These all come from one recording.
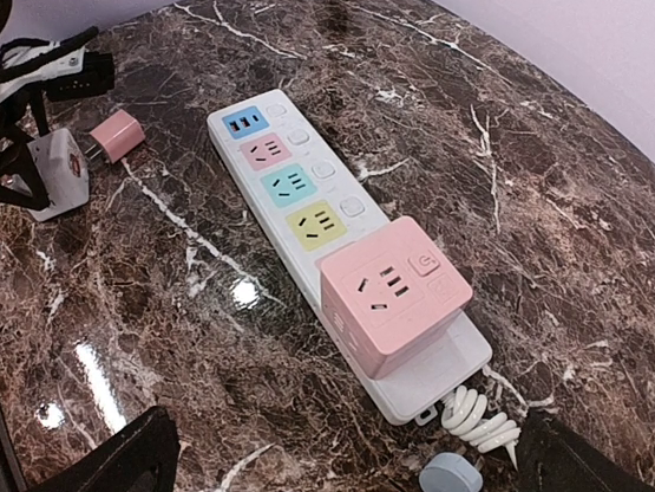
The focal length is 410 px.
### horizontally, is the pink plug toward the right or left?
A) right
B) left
B)

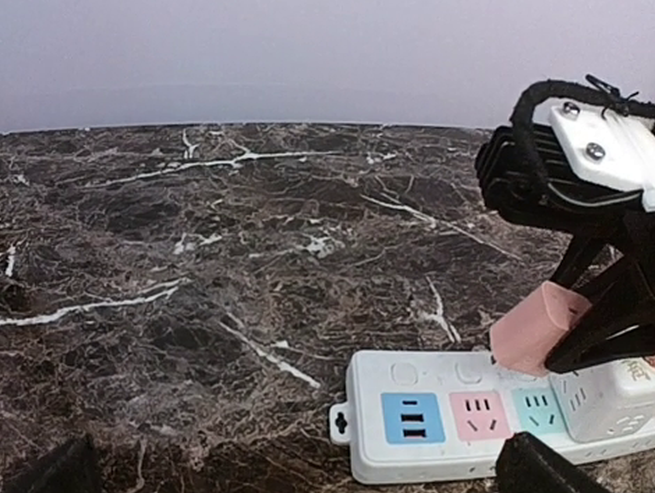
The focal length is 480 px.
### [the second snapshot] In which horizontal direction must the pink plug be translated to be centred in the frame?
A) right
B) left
B)

